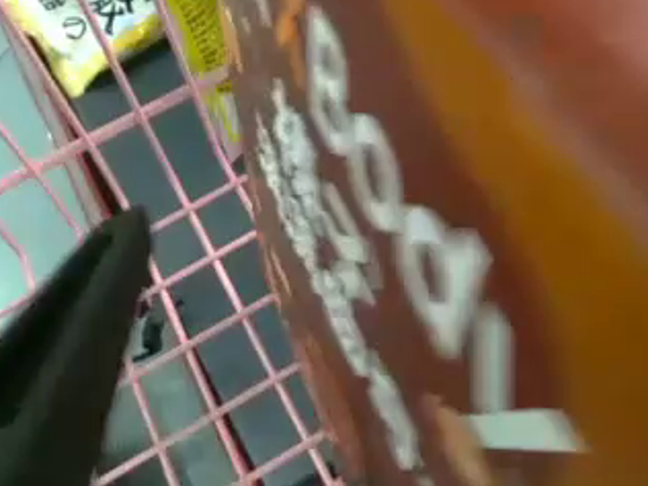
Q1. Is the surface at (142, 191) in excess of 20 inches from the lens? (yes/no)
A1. No.

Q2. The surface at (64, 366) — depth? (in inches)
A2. 3.4

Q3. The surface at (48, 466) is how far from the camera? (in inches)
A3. 3.1

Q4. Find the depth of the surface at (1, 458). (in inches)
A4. 2.9

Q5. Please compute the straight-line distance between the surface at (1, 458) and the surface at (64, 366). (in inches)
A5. 0.6

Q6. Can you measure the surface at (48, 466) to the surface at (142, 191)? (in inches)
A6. 13.4

